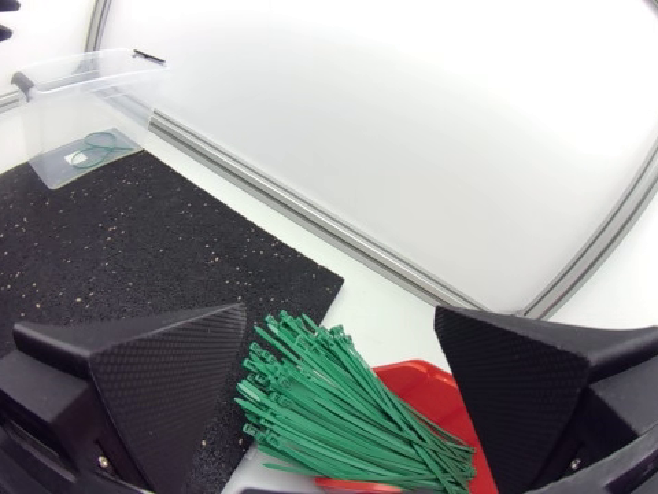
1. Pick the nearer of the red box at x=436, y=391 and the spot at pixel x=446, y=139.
red box at x=436, y=391
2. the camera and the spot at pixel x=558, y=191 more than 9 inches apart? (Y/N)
Y
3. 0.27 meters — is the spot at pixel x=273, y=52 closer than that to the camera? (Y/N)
N
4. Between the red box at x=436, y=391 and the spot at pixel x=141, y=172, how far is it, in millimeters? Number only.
573
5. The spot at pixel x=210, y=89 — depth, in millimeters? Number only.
567
